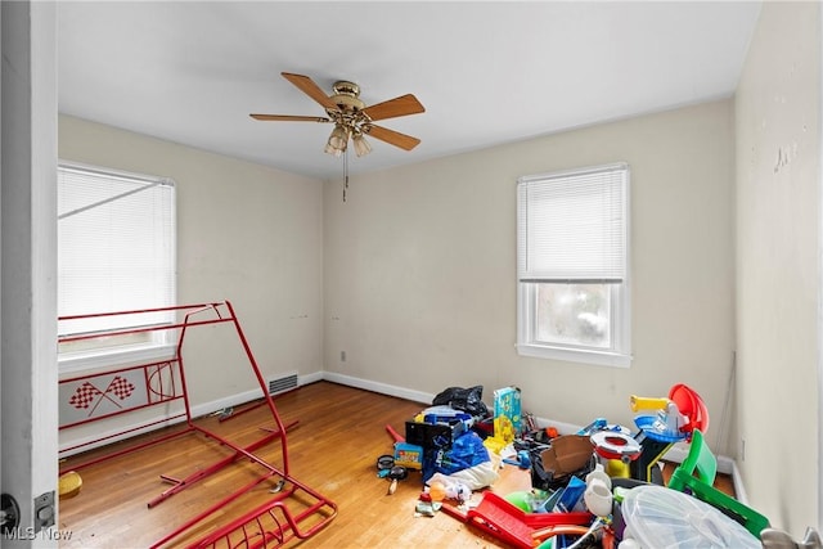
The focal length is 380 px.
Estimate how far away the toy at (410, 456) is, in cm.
260.4
